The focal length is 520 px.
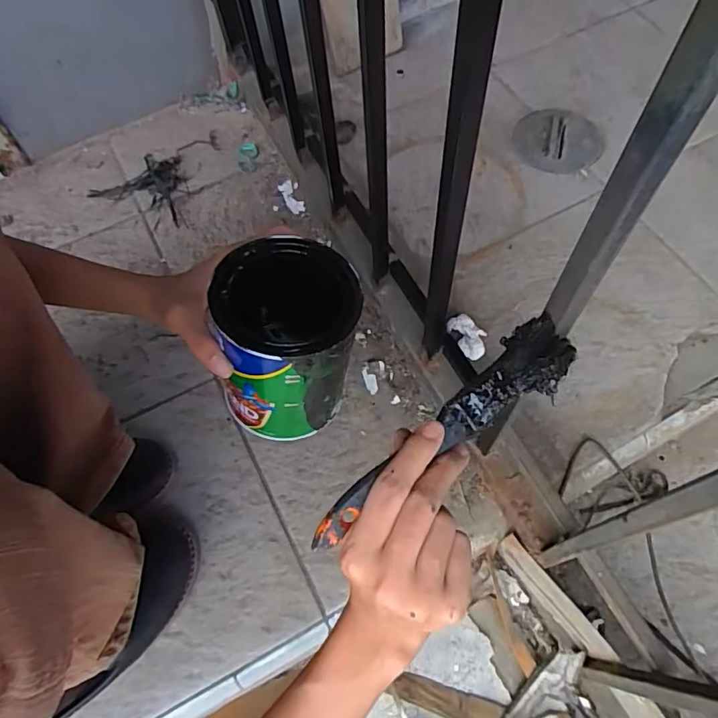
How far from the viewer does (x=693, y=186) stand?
724 millimetres

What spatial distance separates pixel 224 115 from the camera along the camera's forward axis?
810 millimetres

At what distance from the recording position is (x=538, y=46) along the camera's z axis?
85.6 cm

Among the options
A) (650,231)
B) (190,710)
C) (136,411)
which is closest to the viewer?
(190,710)

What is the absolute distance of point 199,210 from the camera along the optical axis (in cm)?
74.1

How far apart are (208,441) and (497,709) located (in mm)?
419

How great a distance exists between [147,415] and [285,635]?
11.25 inches

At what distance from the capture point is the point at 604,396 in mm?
597

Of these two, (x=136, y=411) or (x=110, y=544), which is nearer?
(x=110, y=544)

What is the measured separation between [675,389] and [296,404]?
471 millimetres

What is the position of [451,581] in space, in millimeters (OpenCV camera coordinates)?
(47, 114, 267)

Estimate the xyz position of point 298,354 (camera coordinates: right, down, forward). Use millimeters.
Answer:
(-37, -3, 318)

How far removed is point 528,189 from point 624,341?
25.3cm

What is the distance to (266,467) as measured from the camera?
0.580 metres

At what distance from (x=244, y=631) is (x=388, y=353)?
0.331m

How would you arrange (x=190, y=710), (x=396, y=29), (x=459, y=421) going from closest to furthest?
(x=459, y=421) < (x=190, y=710) < (x=396, y=29)

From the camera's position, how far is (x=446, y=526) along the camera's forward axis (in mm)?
273

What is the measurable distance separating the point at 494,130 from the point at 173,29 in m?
0.480

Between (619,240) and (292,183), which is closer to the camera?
(619,240)

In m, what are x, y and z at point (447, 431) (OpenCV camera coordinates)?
(0.048, 0.039, 0.287)

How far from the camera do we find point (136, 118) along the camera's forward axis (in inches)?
31.56

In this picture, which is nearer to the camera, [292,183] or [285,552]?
[285,552]

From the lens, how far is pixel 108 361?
2.084ft
